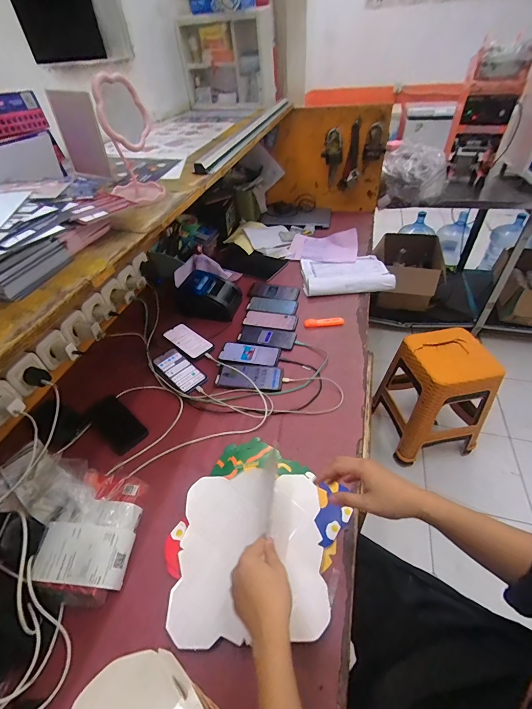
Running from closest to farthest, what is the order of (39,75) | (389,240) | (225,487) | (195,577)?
(195,577) → (225,487) → (39,75) → (389,240)

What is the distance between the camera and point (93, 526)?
53.0 cm

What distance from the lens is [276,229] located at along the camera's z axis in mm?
1469

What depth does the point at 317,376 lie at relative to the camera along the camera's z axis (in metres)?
0.827

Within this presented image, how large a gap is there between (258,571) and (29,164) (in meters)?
0.811

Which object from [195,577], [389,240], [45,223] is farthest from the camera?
[389,240]

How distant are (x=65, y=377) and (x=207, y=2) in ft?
4.620

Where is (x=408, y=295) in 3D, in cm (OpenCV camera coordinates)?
(90.7, -37.3, 204.5)

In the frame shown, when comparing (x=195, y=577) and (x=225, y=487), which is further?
(x=225, y=487)

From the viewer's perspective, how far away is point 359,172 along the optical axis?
4.903ft

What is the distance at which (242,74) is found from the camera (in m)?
1.277

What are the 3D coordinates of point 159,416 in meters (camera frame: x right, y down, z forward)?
(-0.253, 0.146, 0.761)

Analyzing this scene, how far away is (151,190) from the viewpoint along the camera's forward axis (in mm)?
651

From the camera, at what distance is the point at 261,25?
1129mm

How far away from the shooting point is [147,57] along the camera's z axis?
115.6 centimetres

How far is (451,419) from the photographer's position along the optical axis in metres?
1.651

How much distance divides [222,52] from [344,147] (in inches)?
24.19

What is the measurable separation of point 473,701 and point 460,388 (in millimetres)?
1050

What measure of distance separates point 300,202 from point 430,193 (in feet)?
2.163

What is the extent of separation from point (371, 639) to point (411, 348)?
3.563 ft

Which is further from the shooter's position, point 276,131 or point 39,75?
point 276,131

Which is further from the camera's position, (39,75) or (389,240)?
(389,240)

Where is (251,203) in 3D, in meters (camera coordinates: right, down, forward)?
(-0.068, -0.707, 1.507)
